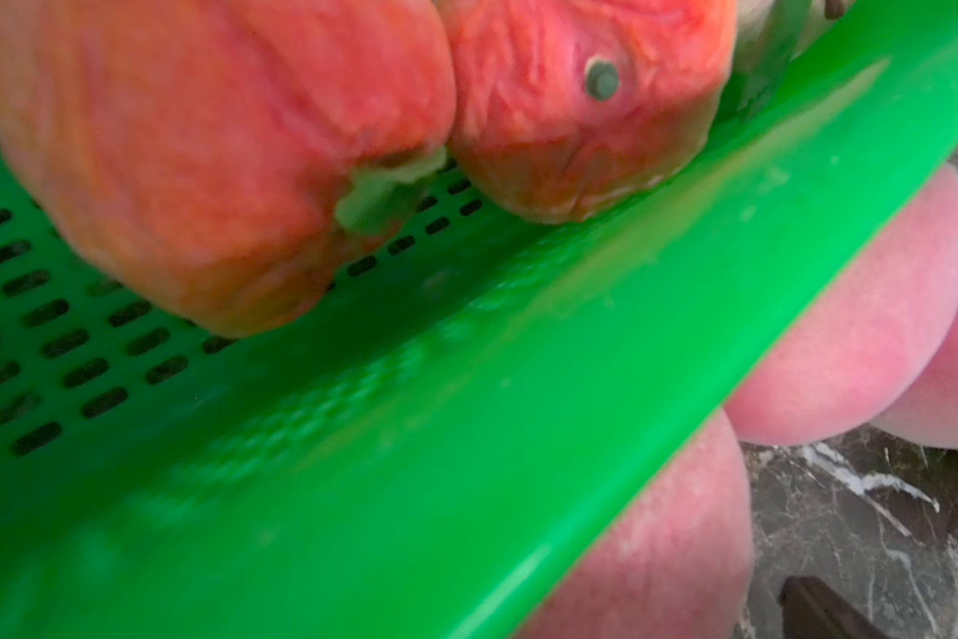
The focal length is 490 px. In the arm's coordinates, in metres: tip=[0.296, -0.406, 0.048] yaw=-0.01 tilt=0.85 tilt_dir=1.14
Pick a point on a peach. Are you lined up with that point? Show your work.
Peach: pixel (204, 36)
Where the gripper would land if it went straight down: (543, 597)
Error right in the image ≈ -0.062 m
Error up in the image ≈ 0.069 m
Image right, in the arm's axes = (cos(yaw), sin(yaw)) = (cos(-0.01), sin(-0.01)) = (1.000, -0.010)
Image up, in the arm's axes = (-sin(yaw), cos(yaw)) = (0.010, 1.000)
Move = error right × image right + error up × image up = -0.062 × (1.000, -0.010) + 0.069 × (0.010, 1.000) = (-0.061, 0.070) m
Goal = tip + move = (0.296, -0.406) + (-0.061, 0.070) = (0.235, -0.336) m
Distance to move = √((-0.061)² + 0.070²) = 0.093 m
Lined up (within 0.02 m)? 0.093 ≥ 0.02, so no
